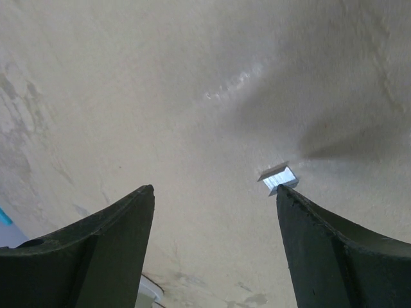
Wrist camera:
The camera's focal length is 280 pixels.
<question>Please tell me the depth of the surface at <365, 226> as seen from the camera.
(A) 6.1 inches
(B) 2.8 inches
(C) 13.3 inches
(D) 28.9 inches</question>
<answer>(A) 6.1 inches</answer>
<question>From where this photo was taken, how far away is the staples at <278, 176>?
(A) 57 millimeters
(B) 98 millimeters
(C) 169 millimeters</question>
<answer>(C) 169 millimeters</answer>
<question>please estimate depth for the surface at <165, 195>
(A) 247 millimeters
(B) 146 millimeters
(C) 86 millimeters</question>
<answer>(A) 247 millimeters</answer>
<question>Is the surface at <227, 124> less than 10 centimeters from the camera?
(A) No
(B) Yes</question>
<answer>(A) No</answer>
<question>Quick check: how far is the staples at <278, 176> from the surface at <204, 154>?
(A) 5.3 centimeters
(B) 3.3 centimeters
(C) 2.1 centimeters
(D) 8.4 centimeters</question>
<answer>(A) 5.3 centimeters</answer>
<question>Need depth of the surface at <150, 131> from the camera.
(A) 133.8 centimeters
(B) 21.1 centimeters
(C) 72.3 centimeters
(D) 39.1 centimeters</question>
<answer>(B) 21.1 centimeters</answer>
